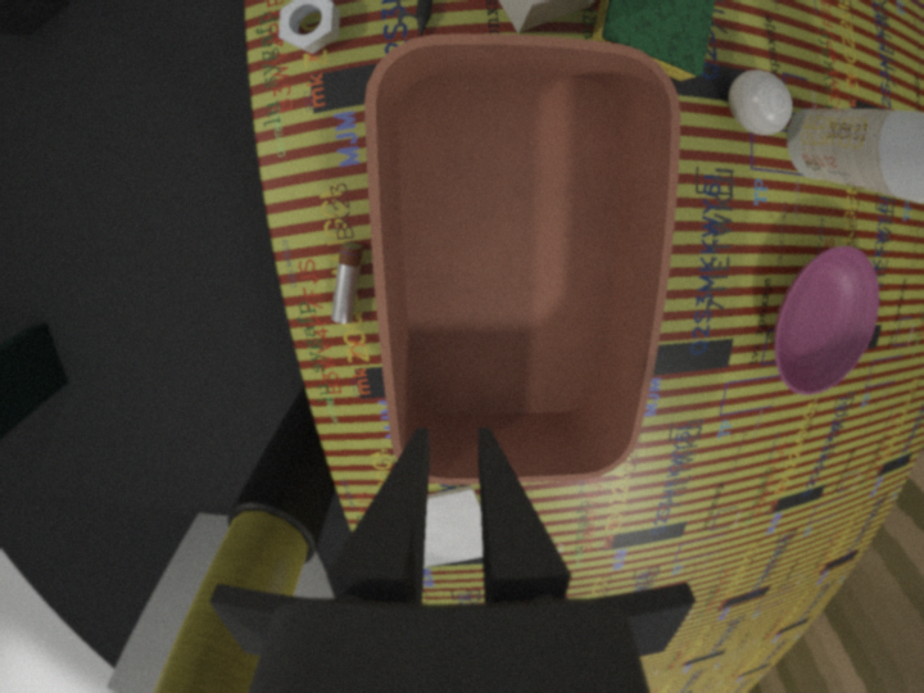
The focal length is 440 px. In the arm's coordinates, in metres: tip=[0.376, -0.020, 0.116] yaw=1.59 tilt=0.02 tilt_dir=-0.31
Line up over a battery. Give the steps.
Battery: pixel (347, 282)
Where the gripper would land: (457, 299)
Offset right in the picture ~ -0.068 m
Offset up in the picture ~ 0.016 m
Picture right, in the arm's axes = (cos(yaw), sin(yaw)) = (cos(1.59), sin(1.59)) = (-0.019, 1.000)
Picture up, in the arm's axes = (-sin(yaw), cos(yaw)) = (-1.000, -0.019)
Move = offset right * picture right + offset up * picture up = -0.068 * (-0.019, 1.000) + 0.016 * (-1.000, -0.019) = (-0.015, -0.068) m
New position = tip + move = (0.376, -0.020) + (-0.015, -0.068) = (0.361, -0.088) m
Distance to move = sqrt((-0.015)**2 + (-0.068)**2) = 0.070 m
Lined up before moving (within 0.02 m)? 0.070 >= 0.02, so no
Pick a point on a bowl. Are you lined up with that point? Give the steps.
Bowl: pixel (825, 320)
Where the gripper would land: (457, 299)
Offset right in the picture ~ 0.310 m
Offset up in the picture ~ -0.011 m
Picture right, in the arm's axes = (cos(yaw), sin(yaw)) = (cos(1.59), sin(1.59)) = (-0.019, 1.000)
Picture up, in the arm's axes = (-sin(yaw), cos(yaw)) = (-1.000, -0.019)
Move = offset right * picture right + offset up * picture up = 0.310 * (-0.019, 1.000) + (-0.011) * (-1.000, -0.019) = (0.005, 0.310) m
New position = tip + move = (0.376, -0.020) + (0.005, 0.310) = (0.381, 0.290) m
Distance to move = sqrt(0.005**2 + 0.310**2) = 0.310 m
Lined up (within 0.02 m)? 0.310 >= 0.02, so no
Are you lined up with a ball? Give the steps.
Ball: pixel (760, 102)
Where the gripper would land: (457, 299)
Offset right in the picture ~ 0.180 m
Offset up in the picture ~ 0.140 m
Picture right, in the arm's axes = (cos(yaw), sin(yaw)) = (cos(1.59), sin(1.59)) = (-0.019, 1.000)
Picture up, in the arm's axes = (-sin(yaw), cos(yaw)) = (-1.000, -0.019)
Move = offset right * picture right + offset up * picture up = 0.180 * (-0.019, 1.000) + 0.140 * (-1.000, -0.019) = (-0.143, 0.177) m
New position = tip + move = (0.376, -0.020) + (-0.143, 0.177) = (0.233, 0.157) m
Distance to move = sqrt((-0.143)**2 + 0.177**2) = 0.228 m
Lined up (within 0.02 m)? 0.228 >= 0.02, so no
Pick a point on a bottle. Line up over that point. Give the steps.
Bottle: pixel (861, 149)
Where the gripper would land: (457, 299)
Offset right in the picture ~ 0.236 m
Offset up in the picture ~ 0.123 m
Picture right, in the arm's axes = (cos(yaw), sin(yaw)) = (cos(1.59), sin(1.59)) = (-0.019, 1.000)
Picture up, in the arm's axes = (-sin(yaw), cos(yaw)) = (-1.000, -0.019)
Move = offset right * picture right + offset up * picture up = 0.236 * (-0.019, 1.000) + 0.123 * (-1.000, -0.019) = (-0.127, 0.234) m
New position = tip + move = (0.376, -0.020) + (-0.127, 0.234) = (0.249, 0.214) m
Distance to move = sqrt((-0.127)**2 + 0.234**2) = 0.266 m
Lined up before moving (within 0.02 m)? 0.266 >= 0.02, so no
